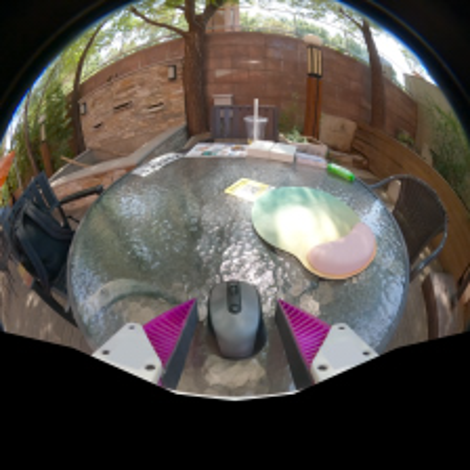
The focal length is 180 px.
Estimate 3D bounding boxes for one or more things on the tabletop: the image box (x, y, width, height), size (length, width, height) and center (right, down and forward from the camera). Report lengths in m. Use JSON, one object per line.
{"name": "gray computer mouse", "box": [208, 281, 58, 78], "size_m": [0.081, 0.055, 0.030], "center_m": [0.001, 0.088, 0.177]}

